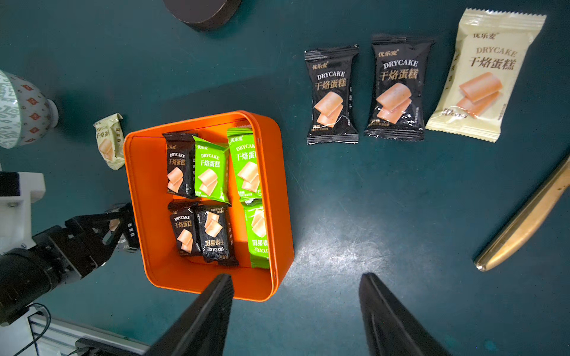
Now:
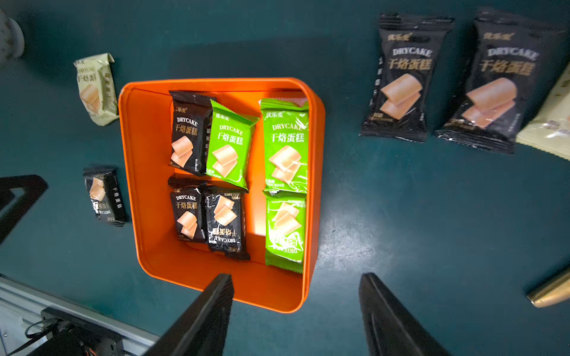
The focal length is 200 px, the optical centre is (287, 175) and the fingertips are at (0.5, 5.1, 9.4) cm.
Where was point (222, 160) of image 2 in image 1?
[206, 182]
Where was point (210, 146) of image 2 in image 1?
[196, 172]
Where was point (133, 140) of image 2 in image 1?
[136, 177]
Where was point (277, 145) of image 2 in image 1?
[242, 162]
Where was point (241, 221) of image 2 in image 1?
[227, 231]
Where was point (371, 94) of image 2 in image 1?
[311, 111]
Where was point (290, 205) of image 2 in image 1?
[261, 210]
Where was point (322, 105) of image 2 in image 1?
[276, 125]
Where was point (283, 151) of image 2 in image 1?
[247, 167]
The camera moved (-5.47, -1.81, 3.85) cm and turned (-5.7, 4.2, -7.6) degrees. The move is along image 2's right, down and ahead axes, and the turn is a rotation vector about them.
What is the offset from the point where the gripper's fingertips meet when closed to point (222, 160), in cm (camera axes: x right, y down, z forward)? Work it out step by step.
Match in image 1: (206, 182)
Lens distortion: small
Corrected for the turn = (206, 182) rotated by (5.7, -4.2, 7.6) degrees = (189, 150)
Shift in x = 189 − 222 = -33 px
Pixels from centre = 189 − 287 = -98 px
Depth = (focal length × move right − pixels from centre × move ahead) / shift = (200 × (-5.47) − (-98) × 3.85) / (-33) = (-1094 − (-377.3)) / (-33) = -716.7 / (-33) = 21.7 cm
Right of the camera = (x − centre x) × depth / focal length = (222 − 287) × 21.7 / 200 = -7.1 cm
Down from the camera = (y − centre y) × depth / focal length = (160 − 175) × 21.7 / 200 = -1.6 cm
From the fingertips = (right, down, depth) − fingertips = (-7.1, -1.6, 21.7) − (0.5, 5.1, 9.4) = (-7.6, -6.7, 12.3) cm
Would closing now pinch that exact spot? no
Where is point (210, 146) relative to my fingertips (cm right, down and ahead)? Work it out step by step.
Match in image 1: (196, 172)
Lens distortion: small
Corrected for the turn = (196, 172) rotated by (5.7, -4.2, 7.6) degrees = (179, 138)
Shift in x = 179 − 210 = -31 px
Pixels from centre = 179 − 287 = -108 px
Depth = (focal length × move right − pixels from centre × move ahead) / shift = (200 × (-5.47) − (-108) × 3.85) / (-31) = (-1094 − (-415.8)) / (-31) = -678.2 / (-31) = 21.9 cm
Right of the camera ≈ -8.5 cm
Down from the camera ≈ -2.9 cm
From the fingertips = (right, down, depth) − fingertips = (-8.5, -2.9, 21.9) − (0.5, 5.1, 9.4) = (-9.0, -8.0, 12.5) cm
Would closing now pinch that exact spot? no
